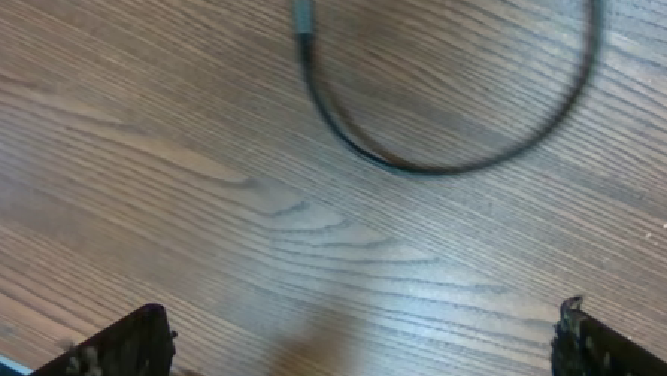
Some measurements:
Which object has the greater depth, the spot at pixel [369, 152] or the spot at pixel [569, 57]?

The spot at pixel [369, 152].

What's the depth to the spot at pixel [372, 82]? (Unit: mm)

283mm.

If I'm looking through this camera, how far away is the spot at pixel [660, 318]? (Unit: mm)

292mm.

Camera-wise, the spot at pixel [211, 160] or the spot at pixel [493, 82], which is closer?

The spot at pixel [493, 82].

Report the point-to-point distance between the spot at pixel [493, 82] and the spot at pixel [211, 160]. (Unit: mm)

188mm.

